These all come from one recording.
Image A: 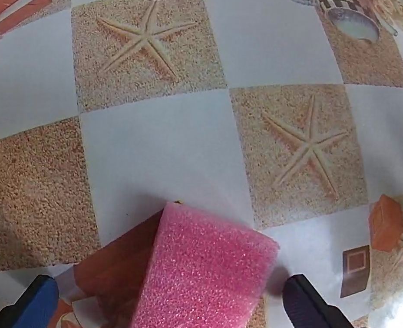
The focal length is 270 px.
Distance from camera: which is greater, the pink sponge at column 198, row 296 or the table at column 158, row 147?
table
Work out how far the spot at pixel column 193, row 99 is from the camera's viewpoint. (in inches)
4.3
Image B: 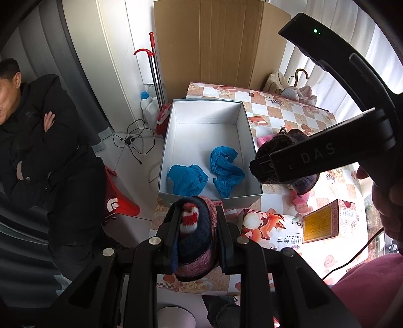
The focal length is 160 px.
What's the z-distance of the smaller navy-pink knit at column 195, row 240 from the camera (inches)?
3.1
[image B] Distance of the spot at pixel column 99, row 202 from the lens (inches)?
17.7
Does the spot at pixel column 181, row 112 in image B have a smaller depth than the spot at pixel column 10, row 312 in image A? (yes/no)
No.
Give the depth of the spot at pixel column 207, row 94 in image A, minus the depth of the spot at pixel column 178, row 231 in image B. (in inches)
1.1
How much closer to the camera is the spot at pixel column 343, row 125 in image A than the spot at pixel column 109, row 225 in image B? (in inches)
28.9
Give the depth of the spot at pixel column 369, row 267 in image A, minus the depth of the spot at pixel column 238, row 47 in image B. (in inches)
-16.7
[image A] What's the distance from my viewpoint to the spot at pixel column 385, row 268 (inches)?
4.5
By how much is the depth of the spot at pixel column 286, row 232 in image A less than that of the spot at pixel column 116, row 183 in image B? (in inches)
34.6
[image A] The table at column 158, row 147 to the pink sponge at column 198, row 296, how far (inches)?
2.3
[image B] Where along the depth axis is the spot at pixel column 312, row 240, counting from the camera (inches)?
10.1
